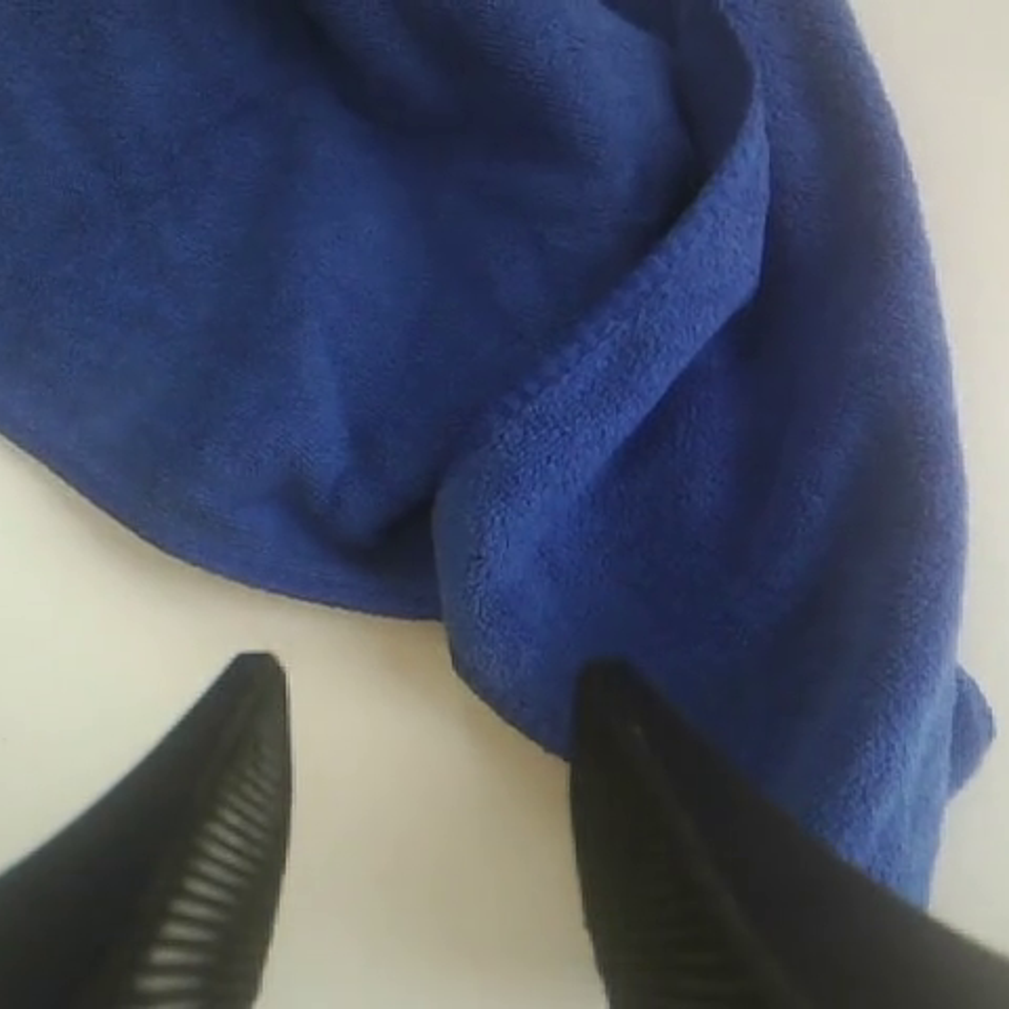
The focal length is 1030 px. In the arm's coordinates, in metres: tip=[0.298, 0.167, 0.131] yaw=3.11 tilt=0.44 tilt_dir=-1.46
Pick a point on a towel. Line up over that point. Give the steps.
Towel: pixel (516, 320)
Where the gripper would land: (443, 654)
Error right in the picture ≈ 0.014 m
Error up in the picture ≈ 0.074 m
Picture right, in the arm's axes = (cos(yaw), sin(yaw)) = (cos(3.11), sin(3.11)) = (-1.000, 0.032)
Picture up, in the arm's axes = (-sin(yaw), cos(yaw)) = (-0.032, -1.000)
Move = error right * picture right + error up * picture up = 0.014 * (-1.000, 0.032) + 0.074 * (-0.032, -1.000) = (-0.016, -0.074) m
Target = tip + move = (0.298, 0.167) + (-0.016, -0.074) = (0.282, 0.093) m
Distance to move = sqrt((-0.016)^2 + (-0.074)^2) = 0.076 m
Lined up already (within 0.02 m)? 0.076 >= 0.02, so no
